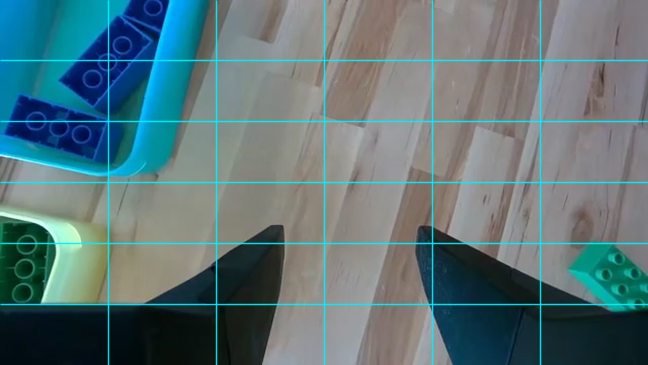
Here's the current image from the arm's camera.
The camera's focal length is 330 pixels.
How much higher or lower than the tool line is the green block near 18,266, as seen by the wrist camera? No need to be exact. Down by 70 mm
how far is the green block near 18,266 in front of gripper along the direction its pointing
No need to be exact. Around 89 mm
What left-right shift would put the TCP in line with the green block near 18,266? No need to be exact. Left by 217 mm
